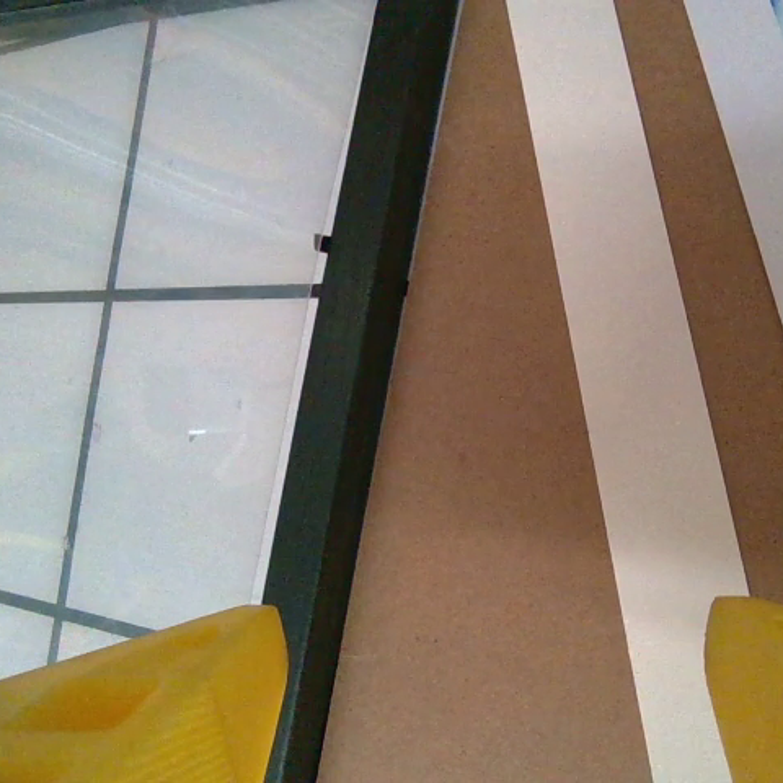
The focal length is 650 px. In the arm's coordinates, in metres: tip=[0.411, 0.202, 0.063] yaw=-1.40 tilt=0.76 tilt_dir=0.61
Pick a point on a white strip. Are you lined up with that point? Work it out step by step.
White strip: at (661, 482)
Going straight down, the gripper lands at: (575, 603)
Offset right in the picture ≈ 0.019 m
Offset up in the picture ≈ 0.024 m
Picture right, in the arm's axes = (cos(yaw), sin(yaw)) = (cos(-1.40), sin(-1.40)) = (0.170, -0.985)
Picture up, in the arm's axes = (-sin(yaw), cos(yaw)) = (0.985, 0.170)
Move = offset right · picture right + offset up · picture up = 0.019 · (0.170, -0.985) + 0.024 · (0.985, 0.170) = (0.027, -0.015) m
New position = tip + move = (0.411, 0.202) + (0.027, -0.015) = (0.438, 0.187) m
Distance to move = √(0.027² + (-0.015)²) = 0.031 m
Lined up (within 0.02 m)? 0.031 ≥ 0.02, so no
